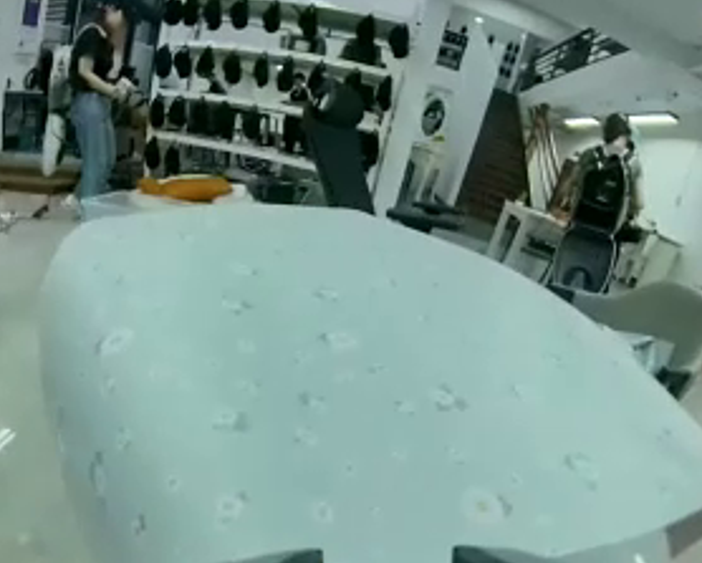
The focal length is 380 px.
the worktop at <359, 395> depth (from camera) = 20.5 cm
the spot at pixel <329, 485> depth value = 14.4 cm
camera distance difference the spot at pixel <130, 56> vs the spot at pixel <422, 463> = 665.8 cm
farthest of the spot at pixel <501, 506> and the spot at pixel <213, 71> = the spot at pixel <213, 71>
